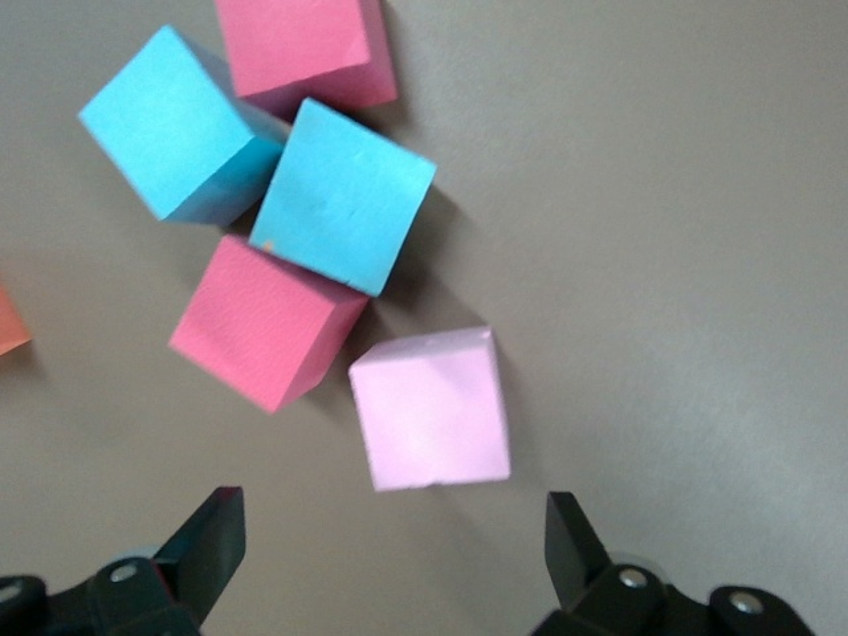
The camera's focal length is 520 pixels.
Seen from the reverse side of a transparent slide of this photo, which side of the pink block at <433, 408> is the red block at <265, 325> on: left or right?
Right
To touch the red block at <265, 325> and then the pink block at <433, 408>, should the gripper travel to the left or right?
Right
